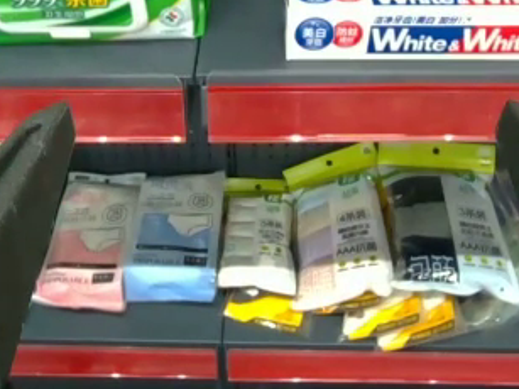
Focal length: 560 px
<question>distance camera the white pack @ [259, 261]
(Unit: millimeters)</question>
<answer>717 mm</answer>
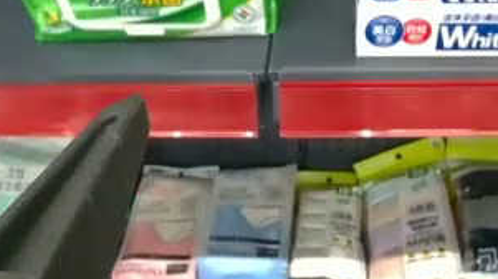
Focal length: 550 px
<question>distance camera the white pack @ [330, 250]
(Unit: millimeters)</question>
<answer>719 mm</answer>
